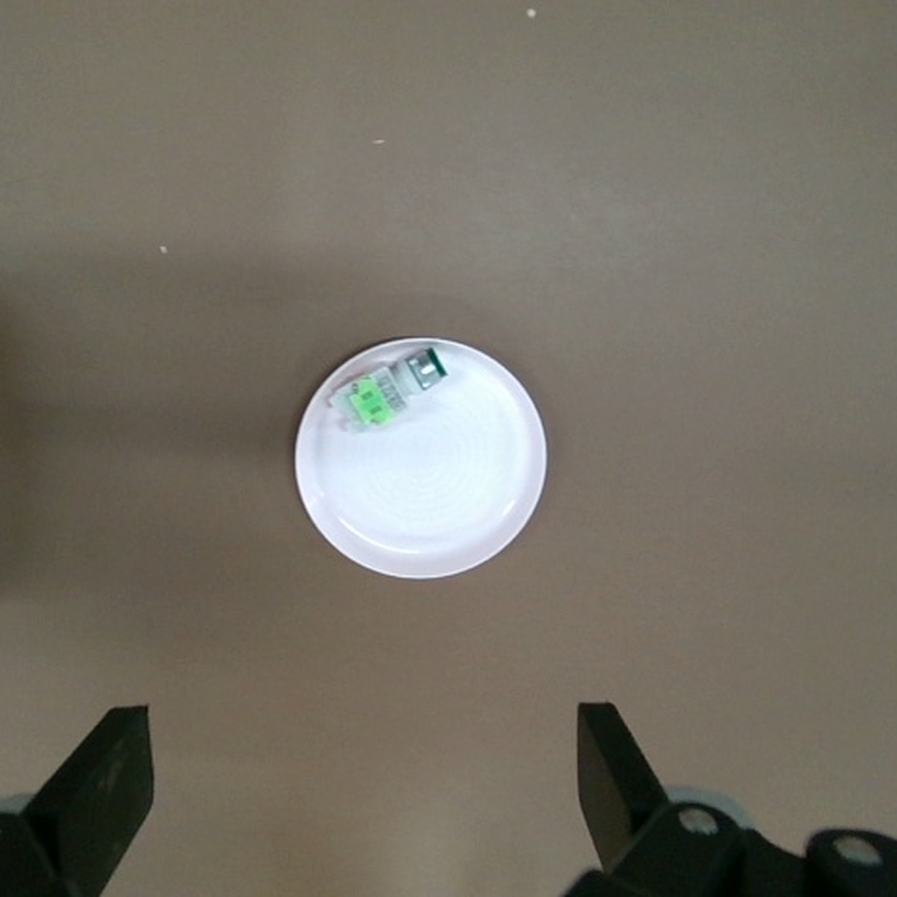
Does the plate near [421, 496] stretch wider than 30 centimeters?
no
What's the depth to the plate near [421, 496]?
about 55.9 centimeters
